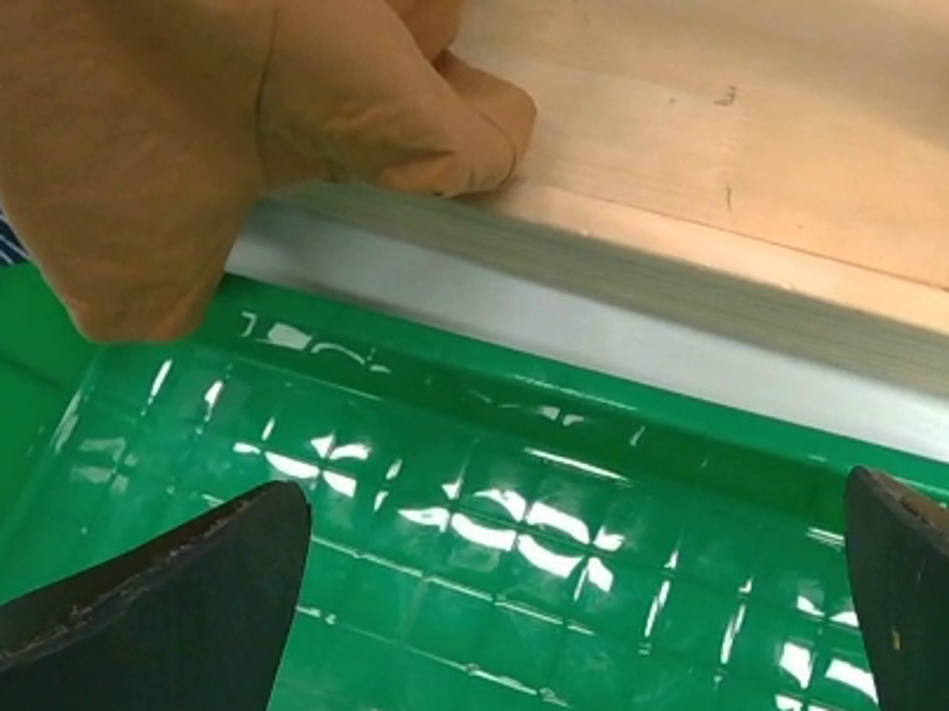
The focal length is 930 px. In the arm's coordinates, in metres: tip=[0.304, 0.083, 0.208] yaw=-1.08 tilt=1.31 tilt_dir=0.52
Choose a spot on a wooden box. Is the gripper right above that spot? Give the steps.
Wooden box: at (813, 38)
Where the gripper would land: (659, 657)
Offset right in the picture ≈ 0.077 m
Offset up in the picture ≈ 0.248 m
Picture right, in the arm's axes = (cos(yaw), sin(yaw)) = (cos(-1.08), sin(-1.08)) = (0.471, -0.882)
Picture up, in the arm's axes = (-sin(yaw), cos(yaw)) = (0.882, 0.471)
Move = offset right × picture right + offset up × picture up = 0.077 × (0.471, -0.882) + 0.248 × (0.882, 0.471) = (0.255, 0.049) m
Goal = tip + move = (0.304, 0.083) + (0.255, 0.049) = (0.559, 0.132) m
Distance to move = √(0.255² + 0.049²) = 0.260 m
Lined up (within 0.02 m)? 0.260 ≥ 0.02, so no
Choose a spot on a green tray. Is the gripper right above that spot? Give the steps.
Green tray: at (578, 709)
Where the gripper would land: (659, 657)
Offset right in the picture ≈ -0.028 m
Offset up in the picture ≈ -0.016 m
Picture right, in the arm's axes = (cos(yaw), sin(yaw)) = (cos(-1.08), sin(-1.08)) = (0.471, -0.882)
Picture up, in the arm's axes = (-sin(yaw), cos(yaw)) = (0.882, 0.471)
Move = offset right × picture right + offset up × picture up = -0.028 × (0.471, -0.882) + (-0.016) × (0.882, 0.471) = (-0.027, 0.017) m
Goal = tip + move = (0.304, 0.083) + (-0.027, 0.017) = (0.277, 0.100) m
Distance to move = √((-0.027)² + 0.017²) = 0.032 m
Lined up (within 0.02 m)? 0.032 ≥ 0.02, so no
